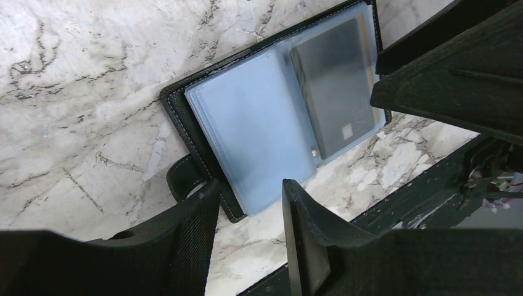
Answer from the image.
**Question:** vector from the fingertips to the dark grey credit card, camera axes (x right, y down, z forward), in cm?
**Answer:** (4.9, -7.9, 2.4)

**Question:** Relative to the camera, where is the wallet? Axes are x right, y down, z forward; units are cm.
**Answer:** (0.5, -2.4, 16.9)

